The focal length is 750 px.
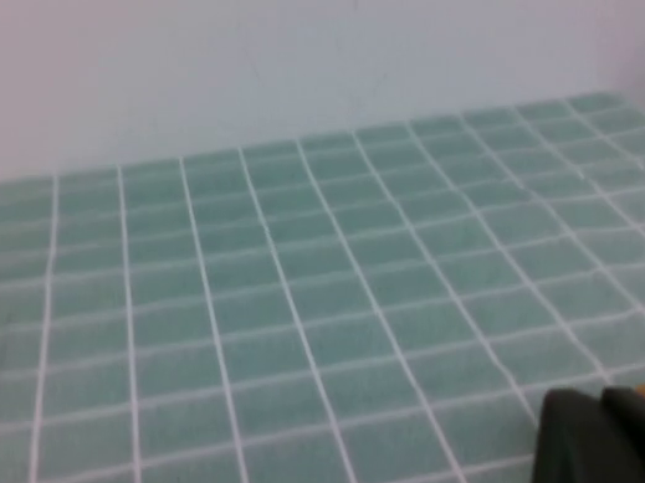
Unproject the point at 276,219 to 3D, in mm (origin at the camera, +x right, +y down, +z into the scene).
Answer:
(-33, -16, 543)

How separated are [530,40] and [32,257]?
43.9 centimetres

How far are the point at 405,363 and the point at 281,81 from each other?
0.924ft

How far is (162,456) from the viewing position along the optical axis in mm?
370

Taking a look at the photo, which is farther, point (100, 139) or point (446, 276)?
point (100, 139)

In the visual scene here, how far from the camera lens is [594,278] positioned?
484mm

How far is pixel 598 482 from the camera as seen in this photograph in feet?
0.29

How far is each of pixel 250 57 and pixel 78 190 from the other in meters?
0.17

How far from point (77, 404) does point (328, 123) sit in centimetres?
33.6

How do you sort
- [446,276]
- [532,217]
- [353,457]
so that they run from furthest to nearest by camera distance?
[532,217] > [446,276] > [353,457]

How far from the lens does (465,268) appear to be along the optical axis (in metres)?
0.49

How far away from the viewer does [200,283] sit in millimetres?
483

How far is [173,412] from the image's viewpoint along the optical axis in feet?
1.29

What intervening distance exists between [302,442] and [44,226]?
0.893 ft

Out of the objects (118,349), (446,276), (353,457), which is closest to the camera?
(353,457)

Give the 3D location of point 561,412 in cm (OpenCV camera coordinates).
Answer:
(3.4, 2.4, 10.8)

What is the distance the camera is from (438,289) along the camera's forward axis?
475 millimetres

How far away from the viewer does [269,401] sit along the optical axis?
0.40m

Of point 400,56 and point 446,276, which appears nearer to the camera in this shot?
point 446,276

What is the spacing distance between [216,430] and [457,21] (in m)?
0.40

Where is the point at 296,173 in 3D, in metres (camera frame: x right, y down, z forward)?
(-0.021, -0.054, 0.594)

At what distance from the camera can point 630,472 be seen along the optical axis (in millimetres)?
91
